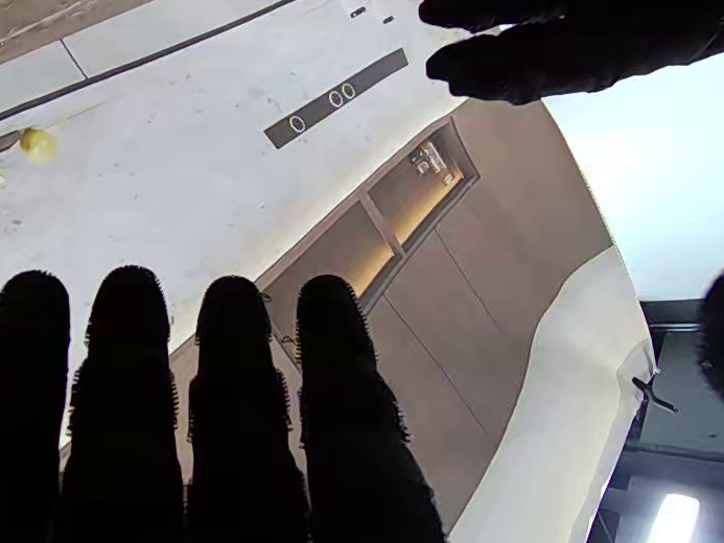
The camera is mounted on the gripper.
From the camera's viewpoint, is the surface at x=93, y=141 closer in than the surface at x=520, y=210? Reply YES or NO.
YES.

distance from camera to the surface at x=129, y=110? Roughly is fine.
68 cm.

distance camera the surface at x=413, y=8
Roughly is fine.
108 cm.

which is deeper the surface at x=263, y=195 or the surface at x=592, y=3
The surface at x=263, y=195.

